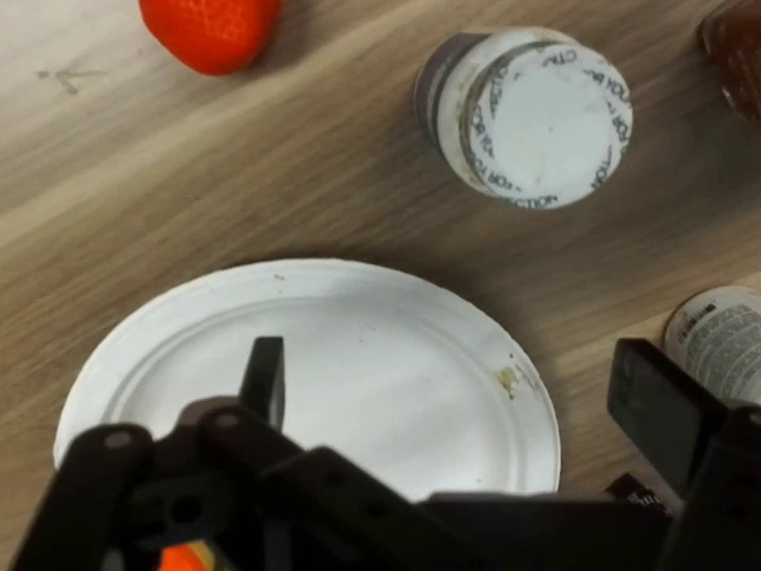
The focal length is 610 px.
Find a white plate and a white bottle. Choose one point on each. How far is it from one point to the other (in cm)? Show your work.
White plate: pixel (374, 371), depth: about 26.7 cm
White bottle: pixel (748, 354), depth: about 21.7 cm
Difference in the image plane: about 13.0 cm
Depth difference = 26.7 - 21.7 = 5.0 cm
Total distance = sqrt(difference in the image plane^2 + depth difference^2) = sqrt(13.0^2 + 5.0^2) = 13.9 cm
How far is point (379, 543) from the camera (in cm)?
7.8
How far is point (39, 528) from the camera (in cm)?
8.7
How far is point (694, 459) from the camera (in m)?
0.125
